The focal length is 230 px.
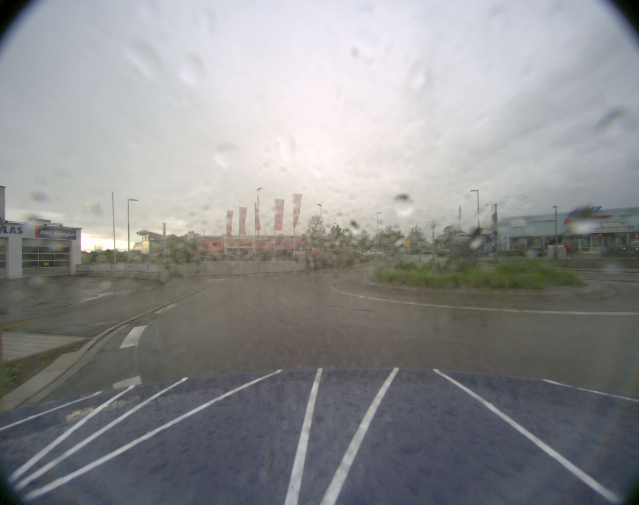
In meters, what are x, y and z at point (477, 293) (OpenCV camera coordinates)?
(5.49, 1.40, 7.76)

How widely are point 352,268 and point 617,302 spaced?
70.9 feet

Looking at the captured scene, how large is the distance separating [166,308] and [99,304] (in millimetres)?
3082

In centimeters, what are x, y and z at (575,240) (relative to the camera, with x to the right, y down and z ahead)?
(3418, -164, 2987)

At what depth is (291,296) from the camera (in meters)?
9.76

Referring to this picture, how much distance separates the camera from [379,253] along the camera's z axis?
48282 mm

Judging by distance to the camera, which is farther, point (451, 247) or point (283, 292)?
point (451, 247)

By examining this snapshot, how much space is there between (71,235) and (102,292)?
683 inches

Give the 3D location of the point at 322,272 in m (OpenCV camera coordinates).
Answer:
(0.42, 2.29, 26.12)

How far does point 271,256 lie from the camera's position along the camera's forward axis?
32.5m

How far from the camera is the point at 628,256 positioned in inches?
668

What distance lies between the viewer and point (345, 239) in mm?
63160

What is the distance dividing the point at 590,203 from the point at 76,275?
63.1m

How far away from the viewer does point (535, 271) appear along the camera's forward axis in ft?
29.3

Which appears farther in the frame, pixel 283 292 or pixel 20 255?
pixel 20 255

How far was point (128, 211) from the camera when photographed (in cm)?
2119

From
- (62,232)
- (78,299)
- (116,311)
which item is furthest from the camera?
(62,232)

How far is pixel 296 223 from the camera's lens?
29.5m

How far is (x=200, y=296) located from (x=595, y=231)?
43431 millimetres

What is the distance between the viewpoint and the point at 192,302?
29.9 feet

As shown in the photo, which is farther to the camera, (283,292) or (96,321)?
(283,292)

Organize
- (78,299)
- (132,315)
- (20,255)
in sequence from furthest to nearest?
(20,255)
(78,299)
(132,315)

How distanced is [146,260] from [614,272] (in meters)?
81.4
